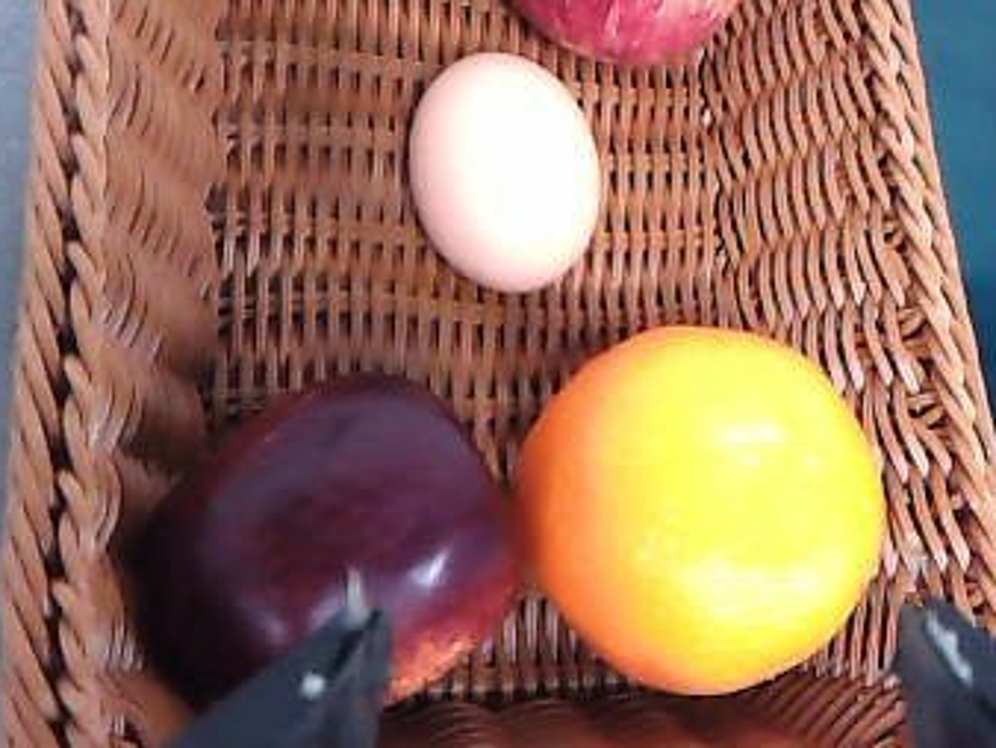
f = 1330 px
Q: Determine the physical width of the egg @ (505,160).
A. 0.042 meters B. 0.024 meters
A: A.
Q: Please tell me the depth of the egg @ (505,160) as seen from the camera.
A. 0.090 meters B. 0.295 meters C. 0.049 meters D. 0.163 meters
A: B.
